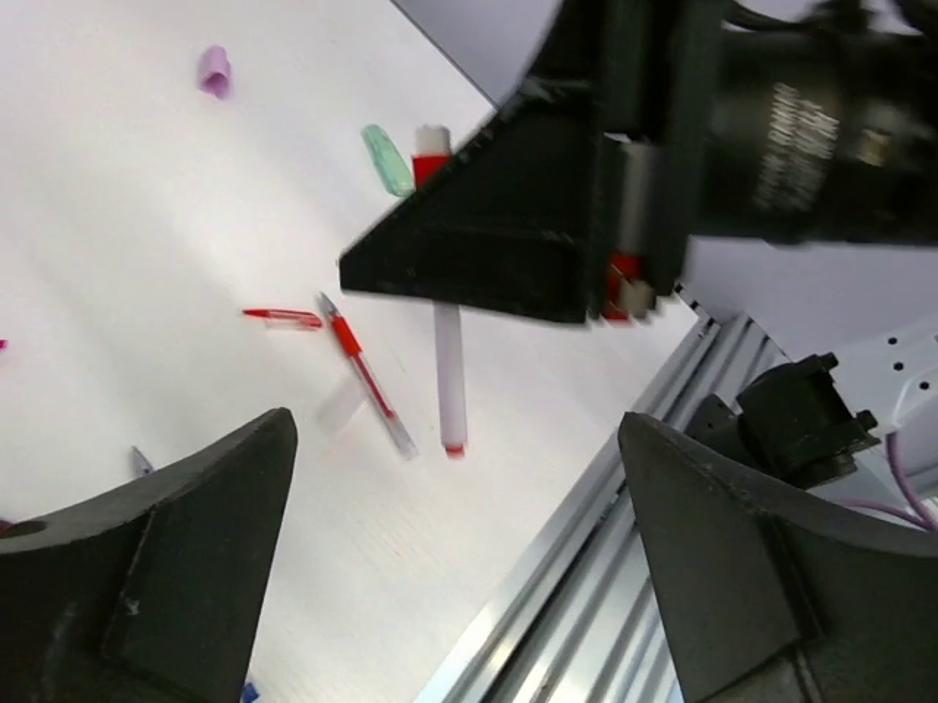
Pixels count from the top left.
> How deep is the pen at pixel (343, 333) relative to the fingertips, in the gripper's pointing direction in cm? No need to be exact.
19cm
